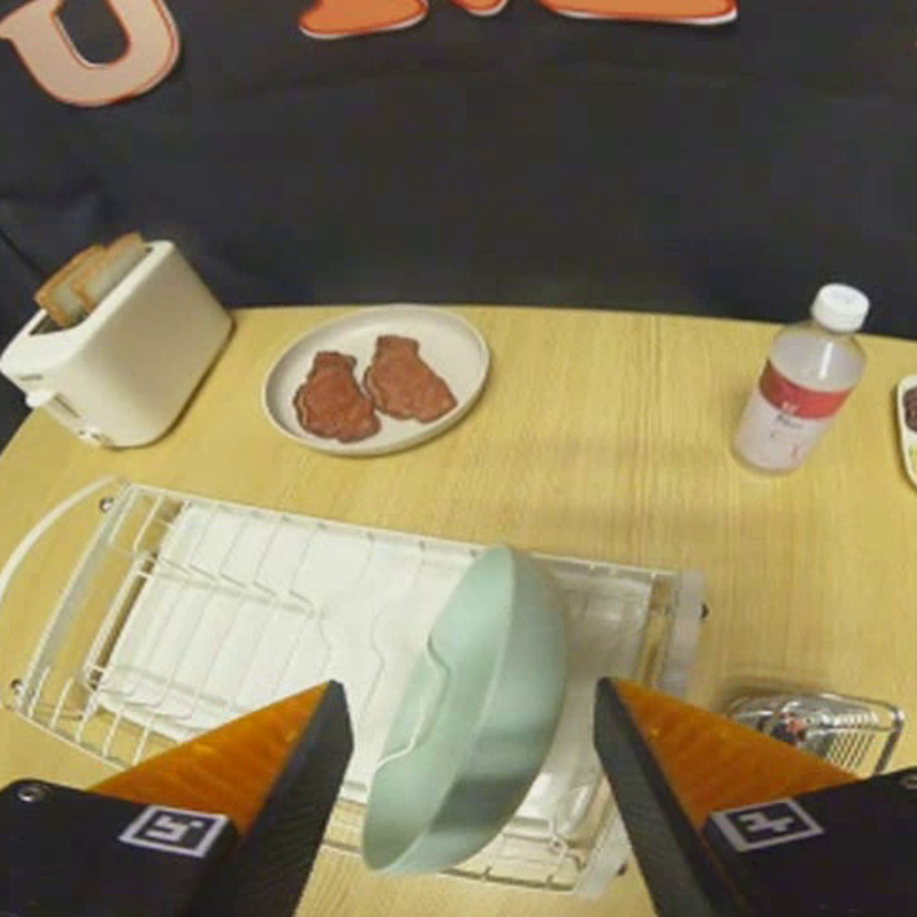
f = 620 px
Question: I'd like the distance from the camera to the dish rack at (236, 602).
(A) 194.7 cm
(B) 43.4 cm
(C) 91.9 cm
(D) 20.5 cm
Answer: (B) 43.4 cm

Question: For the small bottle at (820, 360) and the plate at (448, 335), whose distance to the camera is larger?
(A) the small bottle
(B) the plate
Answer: (B) the plate

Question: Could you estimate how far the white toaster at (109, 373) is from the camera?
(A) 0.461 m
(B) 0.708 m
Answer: (A) 0.461 m

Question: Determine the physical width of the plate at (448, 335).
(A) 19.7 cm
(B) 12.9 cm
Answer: (A) 19.7 cm

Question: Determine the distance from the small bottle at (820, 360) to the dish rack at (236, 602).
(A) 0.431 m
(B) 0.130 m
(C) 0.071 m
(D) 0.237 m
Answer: (A) 0.431 m

